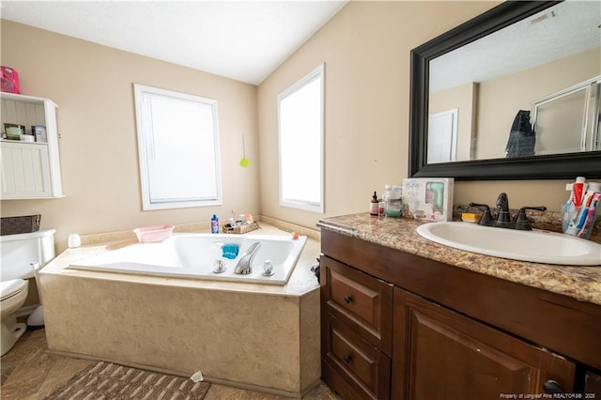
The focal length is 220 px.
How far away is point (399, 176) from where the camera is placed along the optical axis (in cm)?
130

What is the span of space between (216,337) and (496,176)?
160 cm

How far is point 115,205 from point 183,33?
1.68 meters

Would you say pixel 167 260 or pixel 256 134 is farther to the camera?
pixel 256 134

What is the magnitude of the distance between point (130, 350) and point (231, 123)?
7.53ft

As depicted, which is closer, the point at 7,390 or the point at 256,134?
the point at 7,390

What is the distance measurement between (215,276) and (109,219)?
158 cm

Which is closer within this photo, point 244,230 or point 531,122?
point 531,122

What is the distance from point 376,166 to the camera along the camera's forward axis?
1.44 metres

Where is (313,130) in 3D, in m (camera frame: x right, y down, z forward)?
(0.12, -0.64, 2.02)

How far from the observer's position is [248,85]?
2742 mm

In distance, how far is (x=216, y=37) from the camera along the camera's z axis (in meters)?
1.85

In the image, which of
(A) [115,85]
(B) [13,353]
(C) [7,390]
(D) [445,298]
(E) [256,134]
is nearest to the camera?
(D) [445,298]

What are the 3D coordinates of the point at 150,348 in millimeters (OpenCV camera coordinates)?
(-920, 914, 1338)

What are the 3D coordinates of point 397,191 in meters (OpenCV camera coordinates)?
(0.54, -0.05, 1.22)

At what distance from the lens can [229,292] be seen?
1.17 metres

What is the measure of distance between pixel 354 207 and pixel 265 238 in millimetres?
913

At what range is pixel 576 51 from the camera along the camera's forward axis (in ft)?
2.50

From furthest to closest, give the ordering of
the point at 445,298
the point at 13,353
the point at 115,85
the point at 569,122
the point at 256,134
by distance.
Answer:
the point at 256,134 > the point at 115,85 > the point at 13,353 > the point at 569,122 > the point at 445,298

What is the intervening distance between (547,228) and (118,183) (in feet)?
9.82

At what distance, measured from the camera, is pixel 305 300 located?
1139mm

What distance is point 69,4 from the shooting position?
1.51 metres

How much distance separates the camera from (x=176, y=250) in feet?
6.83
